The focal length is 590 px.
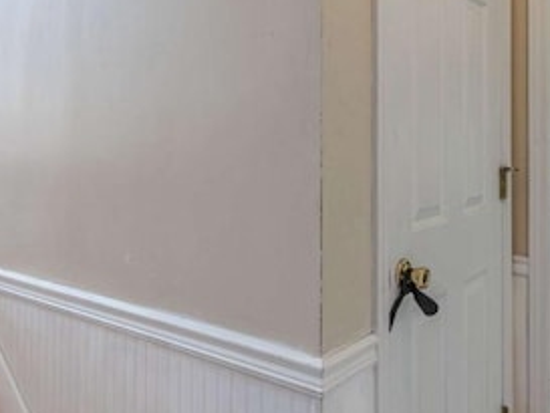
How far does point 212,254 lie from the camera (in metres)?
1.17

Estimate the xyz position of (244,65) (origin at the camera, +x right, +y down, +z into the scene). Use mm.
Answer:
(-51, -259, 1063)

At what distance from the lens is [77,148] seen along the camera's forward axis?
1.47m

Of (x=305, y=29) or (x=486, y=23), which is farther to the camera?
(x=486, y=23)

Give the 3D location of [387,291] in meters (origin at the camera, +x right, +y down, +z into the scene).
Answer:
(0.23, 0.17, 1.19)

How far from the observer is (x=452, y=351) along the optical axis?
149 cm

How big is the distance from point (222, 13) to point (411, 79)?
17.0 inches

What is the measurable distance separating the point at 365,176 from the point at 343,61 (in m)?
0.22

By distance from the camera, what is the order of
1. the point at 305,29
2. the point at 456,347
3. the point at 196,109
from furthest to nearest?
the point at 456,347
the point at 196,109
the point at 305,29

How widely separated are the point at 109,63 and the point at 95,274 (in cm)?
49

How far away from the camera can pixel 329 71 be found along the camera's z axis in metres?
0.97

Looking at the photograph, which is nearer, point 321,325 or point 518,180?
point 321,325

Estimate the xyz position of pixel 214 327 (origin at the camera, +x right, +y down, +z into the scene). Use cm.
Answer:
(-11, 23, 118)

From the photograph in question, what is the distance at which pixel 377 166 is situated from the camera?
1119 mm

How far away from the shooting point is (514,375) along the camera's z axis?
72.2 inches

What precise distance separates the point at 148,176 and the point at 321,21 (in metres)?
0.53

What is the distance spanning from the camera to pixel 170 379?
1283 millimetres

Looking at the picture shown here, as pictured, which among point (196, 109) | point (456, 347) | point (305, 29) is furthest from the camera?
point (456, 347)

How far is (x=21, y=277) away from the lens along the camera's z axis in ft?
5.51

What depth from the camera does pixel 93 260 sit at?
4.78 ft

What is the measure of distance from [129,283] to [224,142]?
438 mm

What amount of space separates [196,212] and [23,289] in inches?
28.3

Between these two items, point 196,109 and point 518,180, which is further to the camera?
point 518,180
